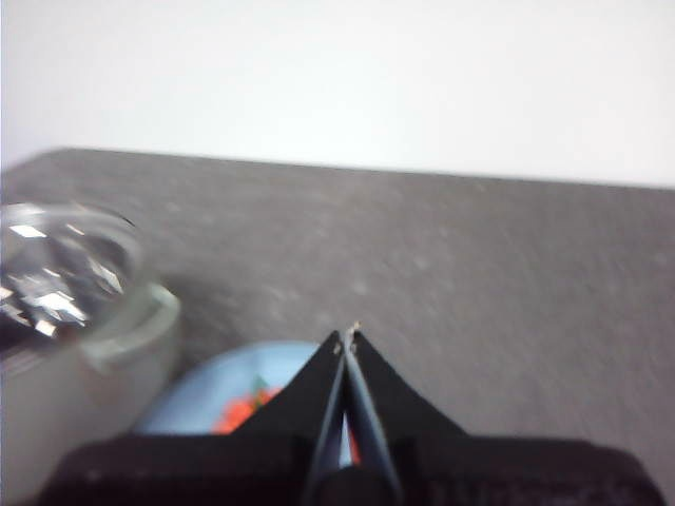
The camera depth at the blue plate @ 201,405 is 406 millimeters.
distance from the steamer @ 63,349 to the blue plate @ 201,405 is roughly 137 millimeters
The distance from the spot at pixel 166,115 to the spot at pixel 267,362 is 643 millimeters.
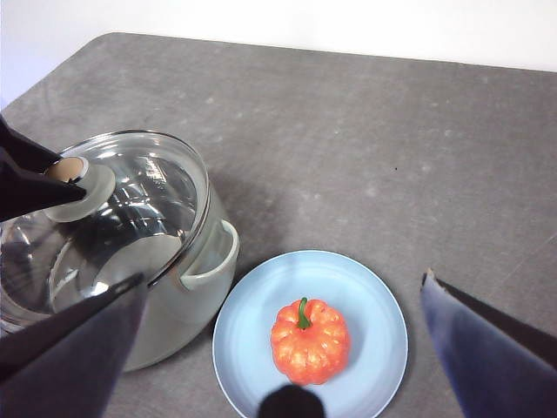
The camera depth at the plate @ 374,305 is 432 millimeters.
distance from the pumpkin @ 309,341 to the spot at pixel 373,329 is roughly 90 millimeters
The distance from the spot at pixel 496,326 to the plate @ 374,305 is 349 millimeters.
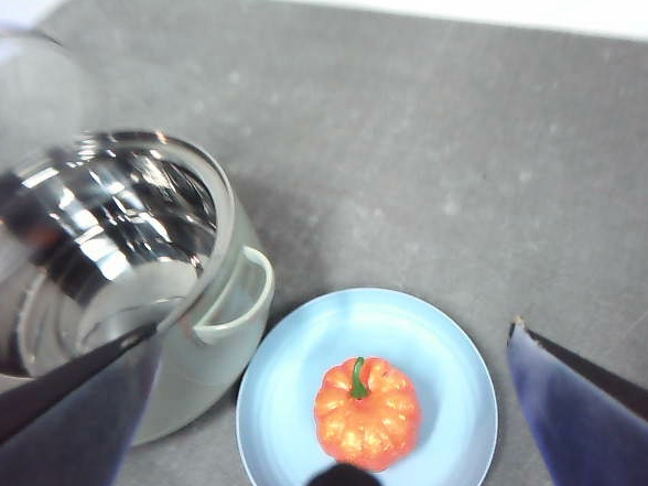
The camera depth at the plate @ 438,363 is 412 millimeters.
distance from the spot at pixel 155,218 to the plate @ 438,363 is roughly 290 millimeters
The distance from the spot at pixel 541,67 to the pumpkin @ 367,412 is 499 millimeters.
